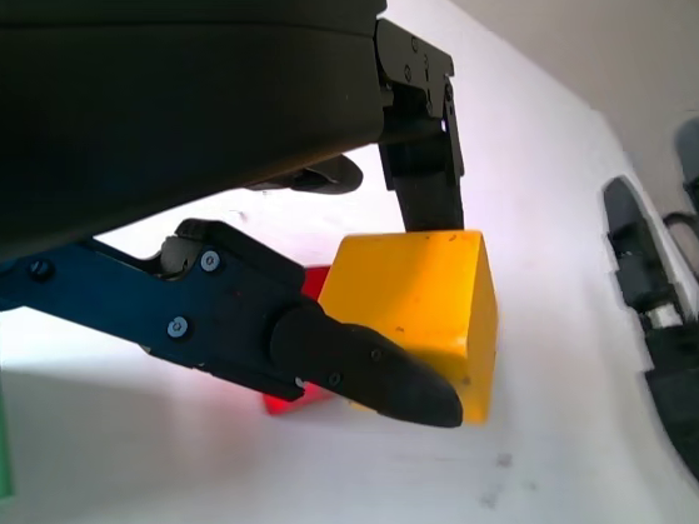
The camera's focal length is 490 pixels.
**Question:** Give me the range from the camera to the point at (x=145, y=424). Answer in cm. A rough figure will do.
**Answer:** 18 centimeters

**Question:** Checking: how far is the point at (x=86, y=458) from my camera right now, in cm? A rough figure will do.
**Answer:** 16 centimeters

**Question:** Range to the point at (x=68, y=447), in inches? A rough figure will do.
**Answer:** 6 inches

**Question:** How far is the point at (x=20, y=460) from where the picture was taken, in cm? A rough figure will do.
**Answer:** 15 centimeters

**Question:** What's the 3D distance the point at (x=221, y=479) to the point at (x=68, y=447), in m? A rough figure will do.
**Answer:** 0.06 meters

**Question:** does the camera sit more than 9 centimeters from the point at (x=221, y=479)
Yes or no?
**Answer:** Yes

